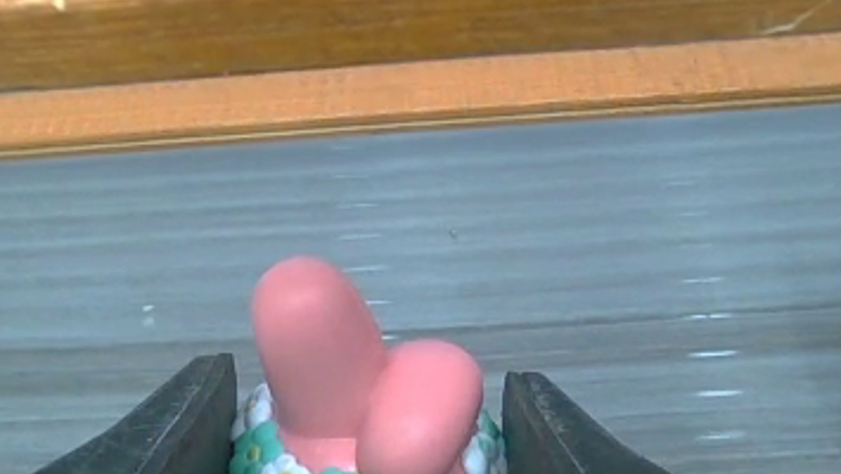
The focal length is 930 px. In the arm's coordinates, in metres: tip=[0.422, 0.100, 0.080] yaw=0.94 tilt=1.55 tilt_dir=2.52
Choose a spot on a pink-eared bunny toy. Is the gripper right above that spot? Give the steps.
Pink-eared bunny toy: pixel (366, 453)
Going straight down, the gripper lands at: (365, 397)
Offset right in the image: about 0.003 m
Offset up in the image: about -0.020 m
Image right, in the arm's axes = (cos(yaw), sin(yaw)) = (cos(0.94), sin(0.94)) = (0.590, 0.808)
Image up, in the arm's axes = (-sin(yaw), cos(yaw)) = (-0.808, 0.590)
Move = offset right * image right + offset up * image up = 0.003 * (0.590, 0.808) + (-0.020) * (-0.808, 0.590) = (0.018, -0.009) m
Goal = tip + move = (0.422, 0.100) + (0.018, -0.009) = (0.440, 0.091) m
Distance to move = sqrt(0.018^2 + (-0.009)^2) = 0.02012 m
Lined up (within 0.02 m)? 0.02012 >= 0.02, so no
